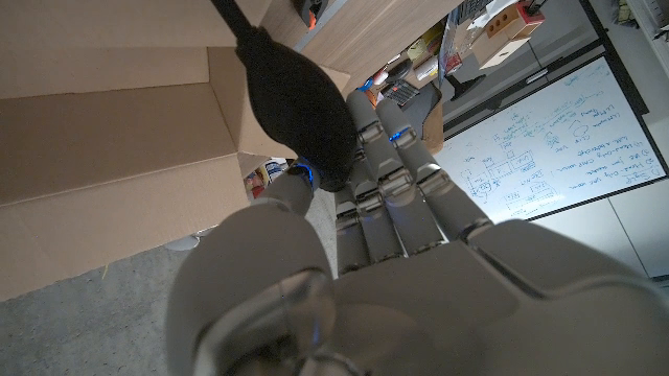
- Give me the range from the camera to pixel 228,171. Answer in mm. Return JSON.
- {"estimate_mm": 387}
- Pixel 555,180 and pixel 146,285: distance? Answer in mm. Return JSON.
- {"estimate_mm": 2363}
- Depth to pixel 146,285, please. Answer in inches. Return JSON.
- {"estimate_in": 33.2}
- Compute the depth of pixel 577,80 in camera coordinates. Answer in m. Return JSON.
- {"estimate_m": 1.488}
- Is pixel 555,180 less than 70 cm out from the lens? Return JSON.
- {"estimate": false}
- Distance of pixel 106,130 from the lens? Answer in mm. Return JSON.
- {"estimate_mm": 321}
